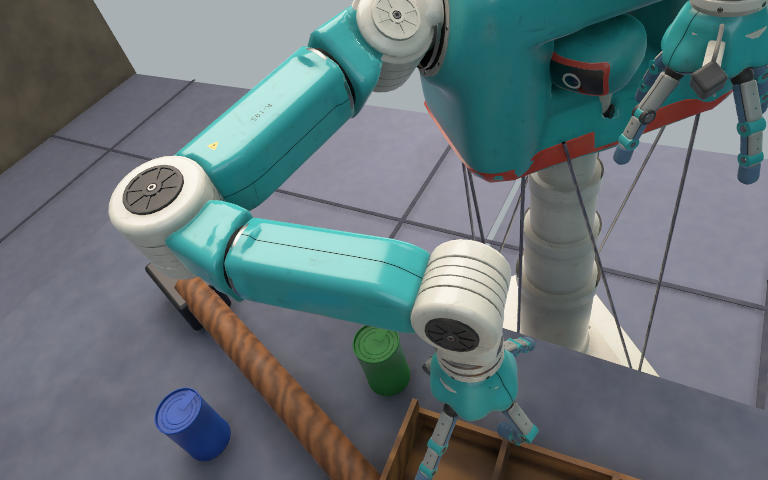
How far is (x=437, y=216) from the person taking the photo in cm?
202.4

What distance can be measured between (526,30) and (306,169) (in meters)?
1.899

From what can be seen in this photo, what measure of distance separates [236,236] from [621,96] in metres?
0.564

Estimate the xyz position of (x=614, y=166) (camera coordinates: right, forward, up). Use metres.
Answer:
(0.893, 2.021, 0.285)

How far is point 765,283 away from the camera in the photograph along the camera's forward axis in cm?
156.9

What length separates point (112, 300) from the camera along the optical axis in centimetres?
88.9

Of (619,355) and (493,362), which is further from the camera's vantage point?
(619,355)

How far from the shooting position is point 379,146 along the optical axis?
94.41 inches

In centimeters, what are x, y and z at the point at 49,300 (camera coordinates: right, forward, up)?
(-58.9, 92.0, -10.7)

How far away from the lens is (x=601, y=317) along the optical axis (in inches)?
57.37

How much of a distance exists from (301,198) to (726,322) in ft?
5.235

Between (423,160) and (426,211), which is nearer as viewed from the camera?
(426,211)

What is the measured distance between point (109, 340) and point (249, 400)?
0.942 feet

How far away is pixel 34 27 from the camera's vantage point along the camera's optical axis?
113.11 inches

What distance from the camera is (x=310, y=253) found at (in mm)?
420

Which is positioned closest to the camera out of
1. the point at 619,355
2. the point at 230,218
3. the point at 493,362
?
the point at 493,362

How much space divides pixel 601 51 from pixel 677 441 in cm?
44.6

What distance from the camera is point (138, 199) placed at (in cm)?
46.7

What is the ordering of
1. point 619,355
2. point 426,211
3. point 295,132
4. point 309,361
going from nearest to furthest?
point 295,132, point 309,361, point 619,355, point 426,211

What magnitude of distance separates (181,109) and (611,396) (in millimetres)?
2931

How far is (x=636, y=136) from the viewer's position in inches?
19.06

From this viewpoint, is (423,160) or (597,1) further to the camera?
(423,160)

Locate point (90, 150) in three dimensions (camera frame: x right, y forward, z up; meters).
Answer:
(-1.622, 2.884, 0.494)
